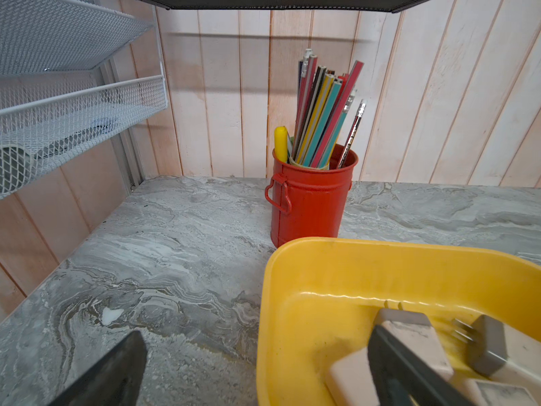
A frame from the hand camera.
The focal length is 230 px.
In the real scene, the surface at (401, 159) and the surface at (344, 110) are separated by 30.1 cm, point to point.
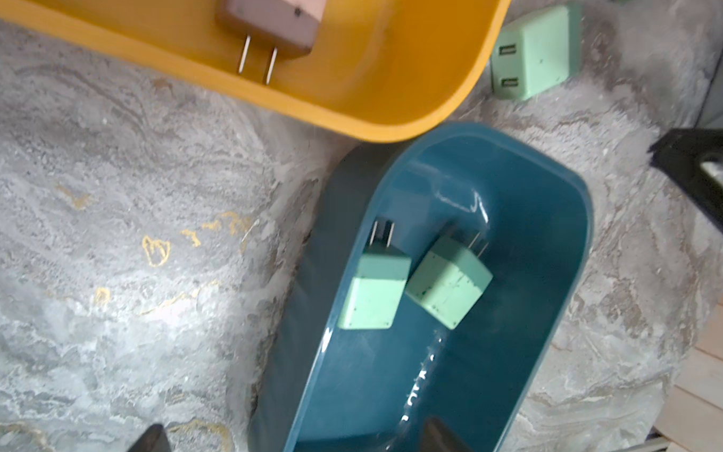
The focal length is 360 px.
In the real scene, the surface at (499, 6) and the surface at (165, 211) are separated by 16.7 cm, point to point.
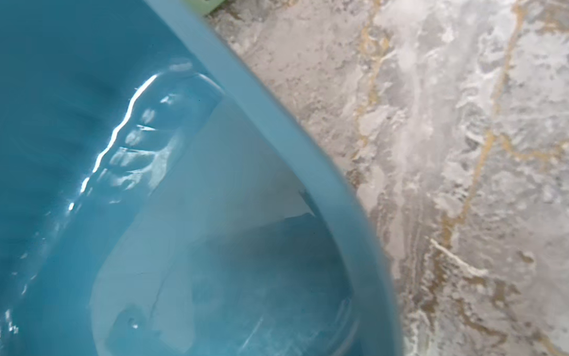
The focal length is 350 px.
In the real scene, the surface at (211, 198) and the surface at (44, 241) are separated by 11.0 cm, point to point.
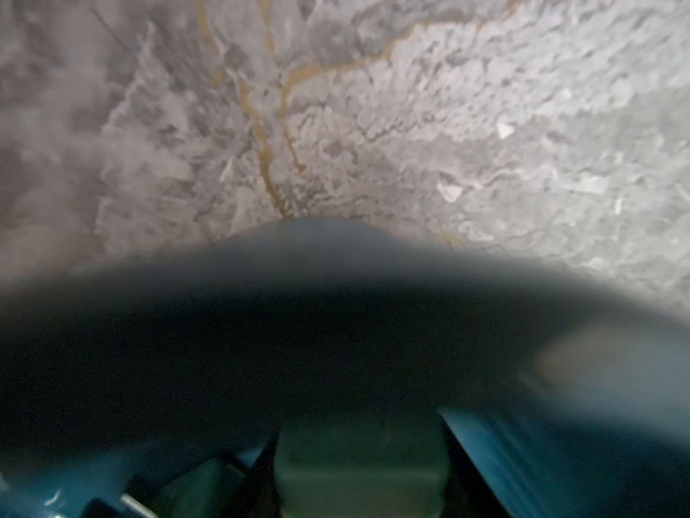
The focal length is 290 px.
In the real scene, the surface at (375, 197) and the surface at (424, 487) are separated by 6.3 cm, point to point.
